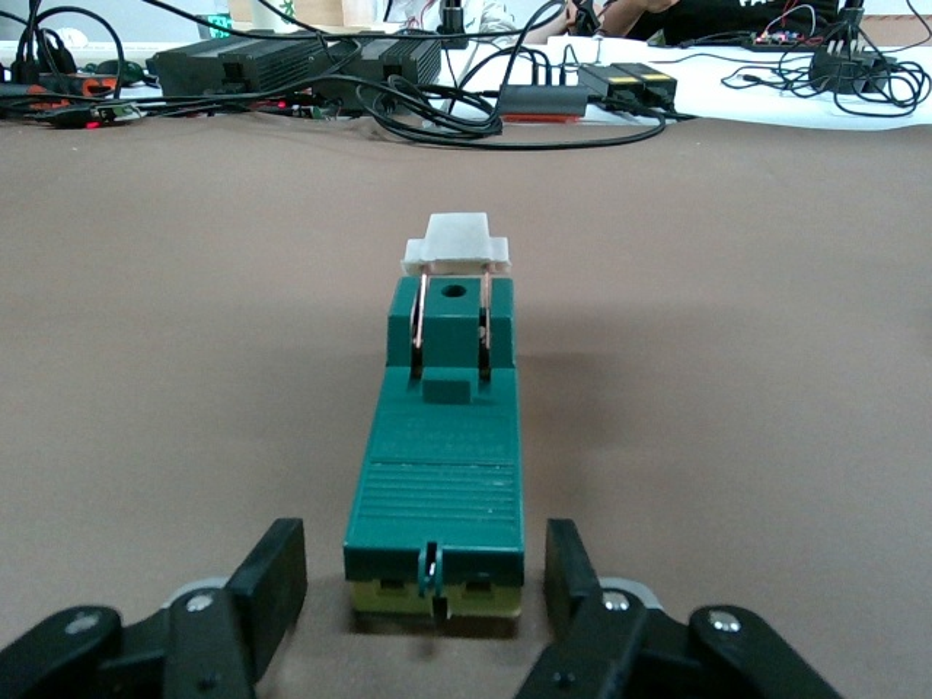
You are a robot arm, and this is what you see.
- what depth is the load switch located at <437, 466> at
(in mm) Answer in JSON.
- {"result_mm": 151}
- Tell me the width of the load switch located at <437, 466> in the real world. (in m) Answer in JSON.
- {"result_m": 0.043}
